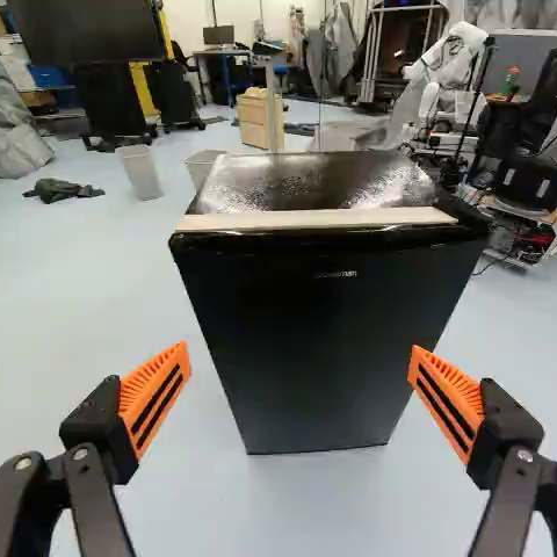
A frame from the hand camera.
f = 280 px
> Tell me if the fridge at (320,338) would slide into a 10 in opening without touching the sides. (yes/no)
no
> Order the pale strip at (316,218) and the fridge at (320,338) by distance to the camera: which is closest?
pale strip
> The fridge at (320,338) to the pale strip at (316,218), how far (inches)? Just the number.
9.1
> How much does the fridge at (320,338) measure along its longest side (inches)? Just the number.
35.0
